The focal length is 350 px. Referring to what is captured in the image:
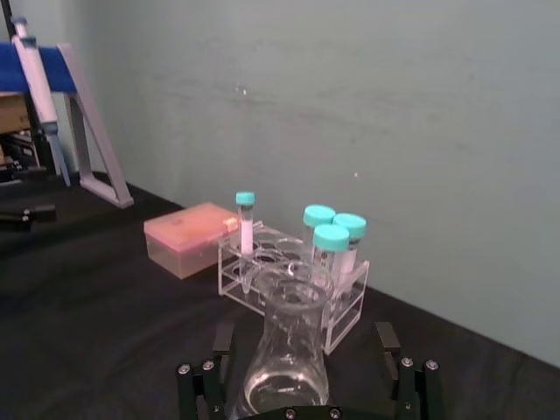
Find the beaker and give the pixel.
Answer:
(283, 350)

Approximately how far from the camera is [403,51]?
0.60 metres

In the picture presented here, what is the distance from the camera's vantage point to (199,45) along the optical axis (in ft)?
2.90

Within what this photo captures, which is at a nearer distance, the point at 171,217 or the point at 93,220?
the point at 171,217

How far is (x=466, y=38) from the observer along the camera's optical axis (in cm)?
54.2

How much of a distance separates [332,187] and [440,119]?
0.859ft

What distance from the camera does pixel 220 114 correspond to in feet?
2.99

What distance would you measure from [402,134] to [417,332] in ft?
1.29

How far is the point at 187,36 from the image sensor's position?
2.963 feet

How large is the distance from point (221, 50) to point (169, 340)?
0.73 metres

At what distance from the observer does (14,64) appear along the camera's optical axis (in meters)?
0.50

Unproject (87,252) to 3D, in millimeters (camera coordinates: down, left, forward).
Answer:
(60, 275, 490)

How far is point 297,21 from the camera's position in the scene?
0.70 m

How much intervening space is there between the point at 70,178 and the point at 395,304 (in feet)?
2.29

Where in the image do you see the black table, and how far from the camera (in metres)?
[87,307], 0.387 metres

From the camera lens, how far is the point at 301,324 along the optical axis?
0.612 ft

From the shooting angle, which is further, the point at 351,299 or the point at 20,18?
the point at 20,18

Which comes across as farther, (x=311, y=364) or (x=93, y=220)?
(x=93, y=220)

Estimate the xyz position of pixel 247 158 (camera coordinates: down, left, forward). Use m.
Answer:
(-0.136, 0.084, 0.902)
